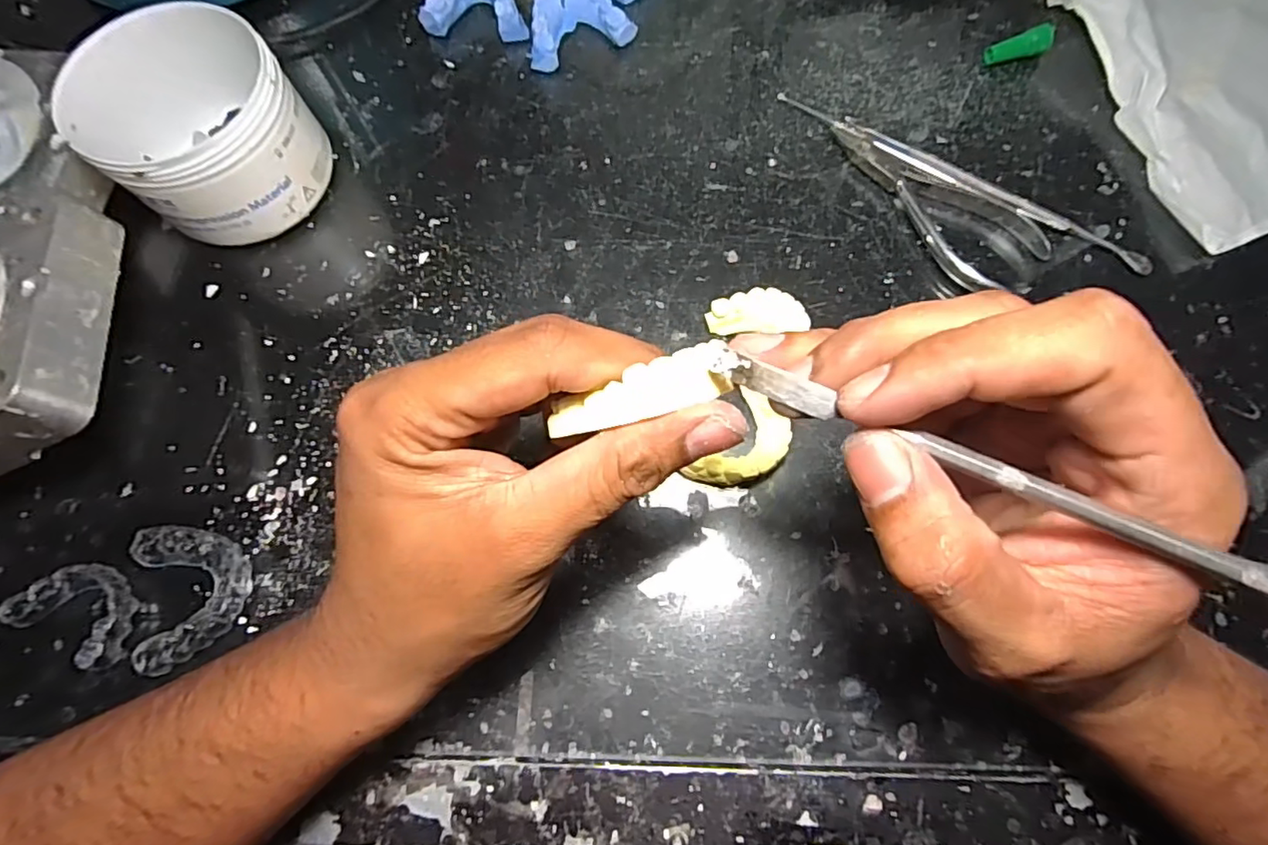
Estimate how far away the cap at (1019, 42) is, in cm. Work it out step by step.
Edges: (983, 64), (1055, 32)
Real span ≈ 4.4 cm
Apparent span = √((1055 - 983)² + (64 - 32)²) = 79 px
Focal length ≈ 600 px
Distance = focal length · real span / apparent span = 600 · 4.4 / 79 = 33.4 cm
